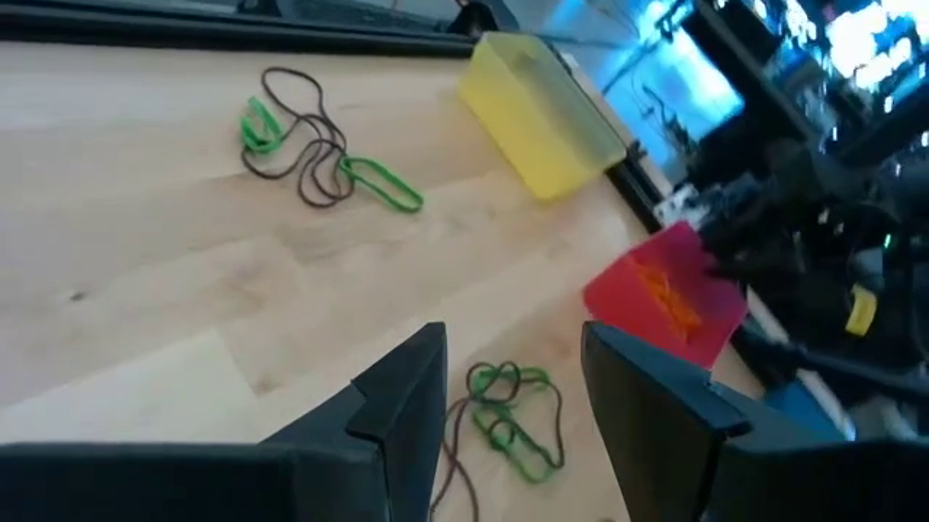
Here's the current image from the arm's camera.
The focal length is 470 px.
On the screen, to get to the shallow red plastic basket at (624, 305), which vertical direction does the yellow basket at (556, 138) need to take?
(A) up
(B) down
(B) down
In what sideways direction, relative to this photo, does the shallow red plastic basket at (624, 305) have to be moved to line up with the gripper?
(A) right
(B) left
(B) left
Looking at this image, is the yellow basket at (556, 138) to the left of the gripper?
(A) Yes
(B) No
(B) No
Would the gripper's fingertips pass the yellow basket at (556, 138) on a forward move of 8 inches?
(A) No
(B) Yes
(A) No
